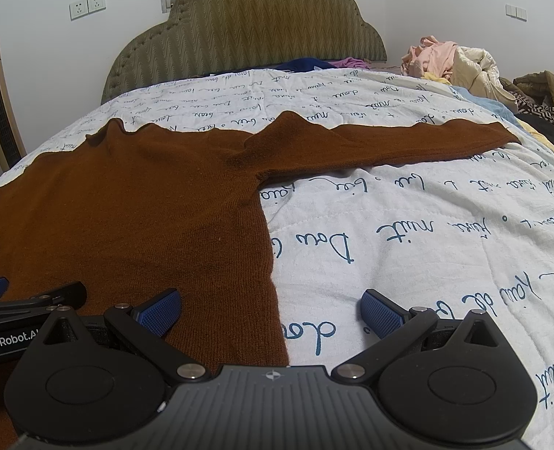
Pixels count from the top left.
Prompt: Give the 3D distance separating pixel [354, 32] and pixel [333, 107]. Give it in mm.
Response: 1711mm.

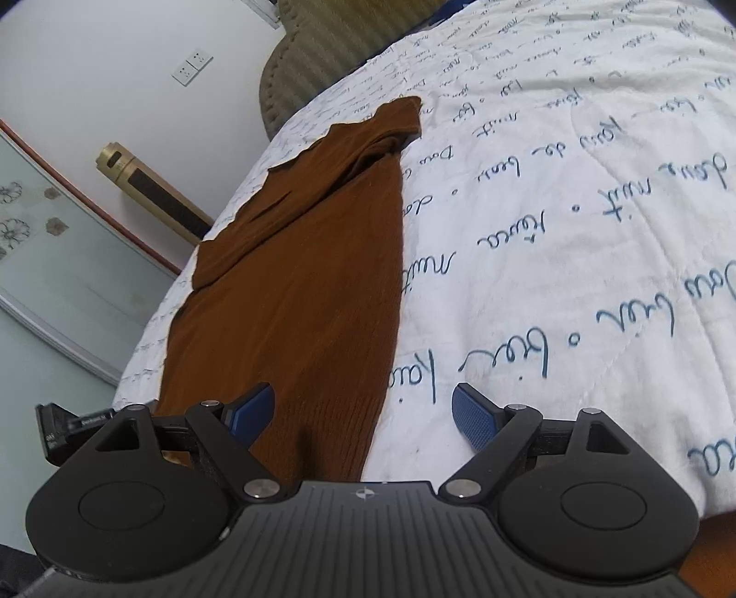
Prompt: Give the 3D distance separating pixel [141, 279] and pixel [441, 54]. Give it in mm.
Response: 1304mm.

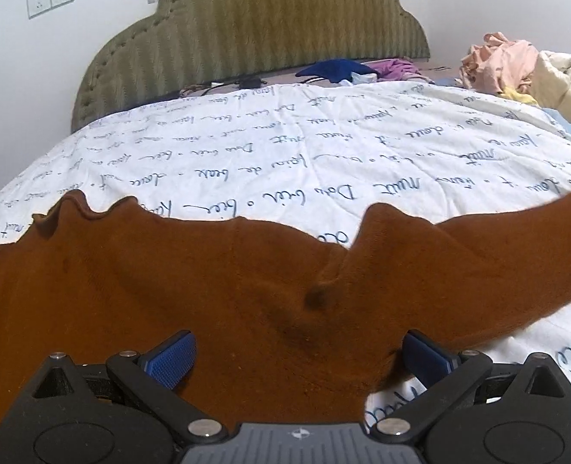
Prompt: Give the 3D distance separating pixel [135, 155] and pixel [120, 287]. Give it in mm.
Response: 233mm.

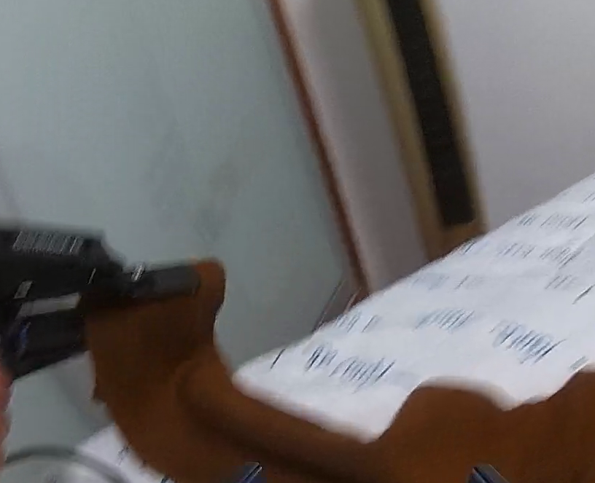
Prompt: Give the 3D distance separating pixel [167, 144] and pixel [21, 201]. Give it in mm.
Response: 273mm.

